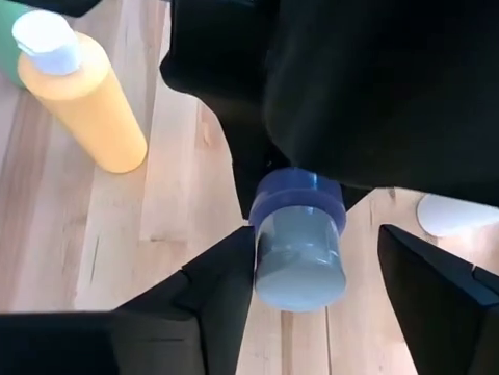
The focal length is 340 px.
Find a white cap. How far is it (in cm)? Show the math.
Pixel: (43, 34)
Opposite edges: (30, 58), (68, 25)
Size in the image = sqrt((68 - 30)^2 + (58 - 25)^2) = 50 px
Actual size: about 2.7 cm
Distance from the camera = focal length * actual size / size in the image = 340 * 2.7 / 50 = 18.4 cm
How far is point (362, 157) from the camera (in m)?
0.038
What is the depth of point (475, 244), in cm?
37.9
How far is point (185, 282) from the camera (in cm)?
6.8
